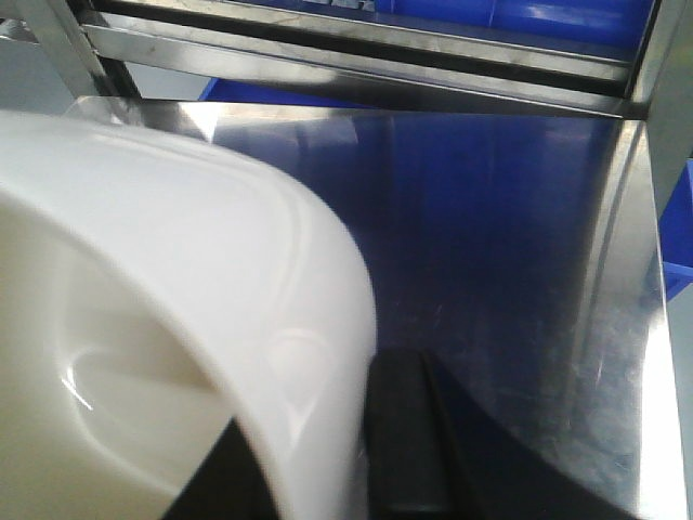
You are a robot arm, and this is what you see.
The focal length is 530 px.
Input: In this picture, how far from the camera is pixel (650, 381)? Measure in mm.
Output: 344 millimetres
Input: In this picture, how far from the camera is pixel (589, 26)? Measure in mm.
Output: 525 millimetres
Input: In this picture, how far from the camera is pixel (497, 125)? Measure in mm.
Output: 514 millimetres
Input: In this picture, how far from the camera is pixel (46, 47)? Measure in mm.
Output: 600 millimetres
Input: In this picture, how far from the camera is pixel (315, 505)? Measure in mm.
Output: 79 millimetres
